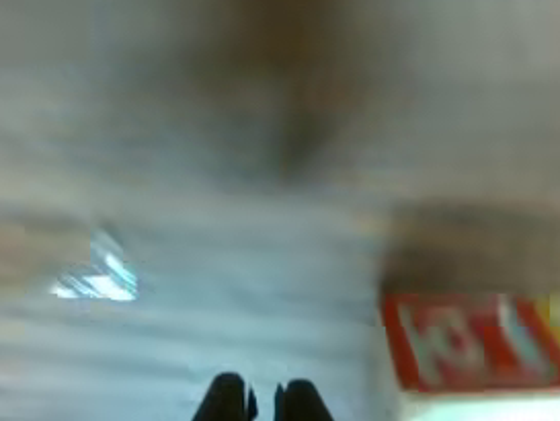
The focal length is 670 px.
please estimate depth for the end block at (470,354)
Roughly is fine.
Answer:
Around 4in
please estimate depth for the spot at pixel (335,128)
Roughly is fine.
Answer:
Around 4in
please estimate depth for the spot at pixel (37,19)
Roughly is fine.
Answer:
Around 4in
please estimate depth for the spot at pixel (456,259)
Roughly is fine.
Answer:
Around 5in
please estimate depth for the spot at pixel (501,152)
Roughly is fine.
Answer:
Around 5in
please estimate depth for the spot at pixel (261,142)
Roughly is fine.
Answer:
Around 4in
